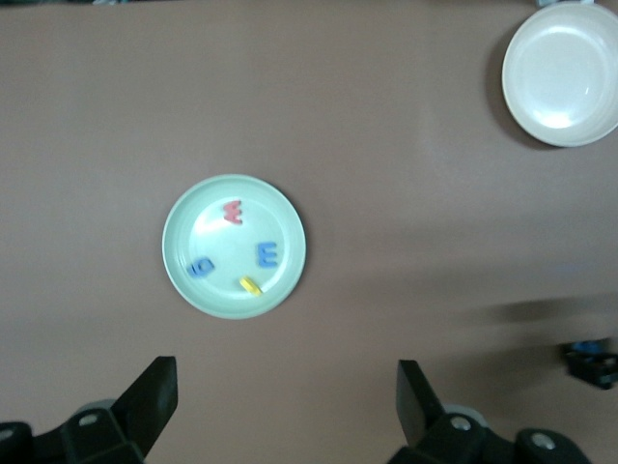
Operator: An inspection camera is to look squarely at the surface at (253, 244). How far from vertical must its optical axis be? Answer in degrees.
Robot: about 4 deg
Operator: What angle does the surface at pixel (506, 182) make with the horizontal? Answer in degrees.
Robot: about 0 deg
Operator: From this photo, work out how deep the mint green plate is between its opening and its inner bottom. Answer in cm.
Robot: about 2.0 centimeters
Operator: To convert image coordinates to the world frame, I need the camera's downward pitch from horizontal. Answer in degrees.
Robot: about 87 deg
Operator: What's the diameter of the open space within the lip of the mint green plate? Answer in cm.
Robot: about 19.1 centimeters
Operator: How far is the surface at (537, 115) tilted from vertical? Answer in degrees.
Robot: about 77 deg
